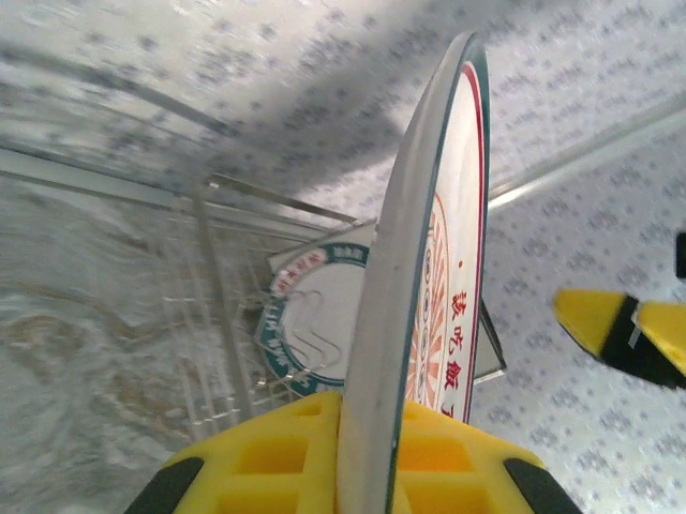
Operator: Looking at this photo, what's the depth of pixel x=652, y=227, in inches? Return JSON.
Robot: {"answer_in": 30}
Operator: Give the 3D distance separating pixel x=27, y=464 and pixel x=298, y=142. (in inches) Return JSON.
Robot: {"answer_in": 15}
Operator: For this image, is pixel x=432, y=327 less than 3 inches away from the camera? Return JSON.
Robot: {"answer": false}
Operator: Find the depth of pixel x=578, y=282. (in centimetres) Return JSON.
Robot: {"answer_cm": 80}
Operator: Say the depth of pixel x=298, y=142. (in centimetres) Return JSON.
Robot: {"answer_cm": 48}
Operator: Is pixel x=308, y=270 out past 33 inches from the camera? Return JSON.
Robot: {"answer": false}
